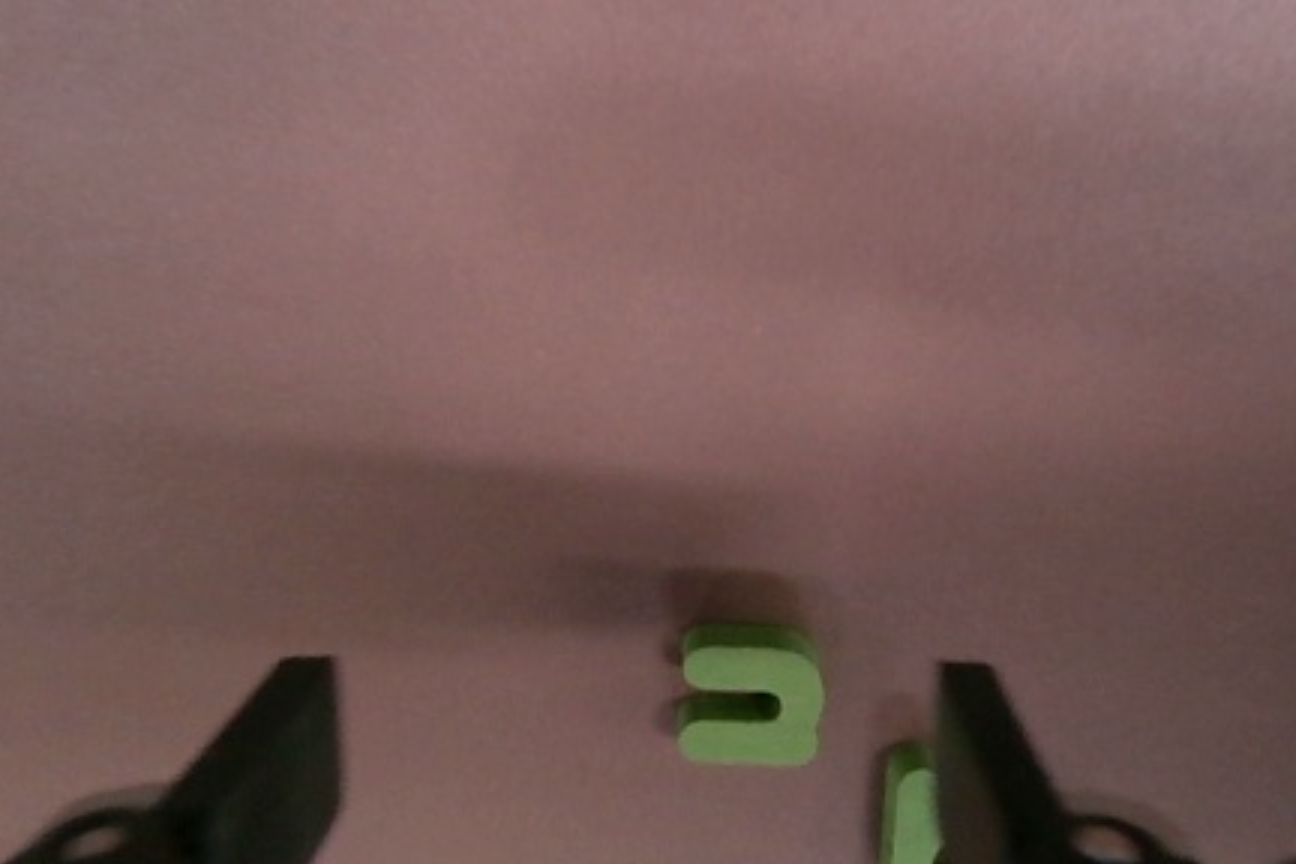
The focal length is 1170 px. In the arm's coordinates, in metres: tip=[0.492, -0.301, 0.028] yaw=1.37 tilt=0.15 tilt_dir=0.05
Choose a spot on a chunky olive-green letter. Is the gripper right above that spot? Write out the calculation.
Chunky olive-green letter: pixel (748, 691)
Going straight down, the gripper lands at: (640, 611)
Offset right in the picture ≈ 0.019 m
Offset up in the picture ≈ -0.018 m
Picture right, in the arm's axes = (cos(yaw), sin(yaw)) = (cos(1.37), sin(1.37)) = (0.199, 0.980)
Picture up, in the arm's axes = (-sin(yaw), cos(yaw)) = (-0.980, 0.199)
Move = offset right × picture right + offset up × picture up = 0.019 × (0.199, 0.980) + (-0.018) × (-0.980, 0.199) = (0.021, 0.015) m
Goal = tip + move = (0.492, -0.301) + (0.021, 0.015) = (0.513, -0.286) m
Length of the move = √(0.021² + 0.015²) = 0.026 m
Lined up (within 0.02 m)? 0.026 ≥ 0.02, so no
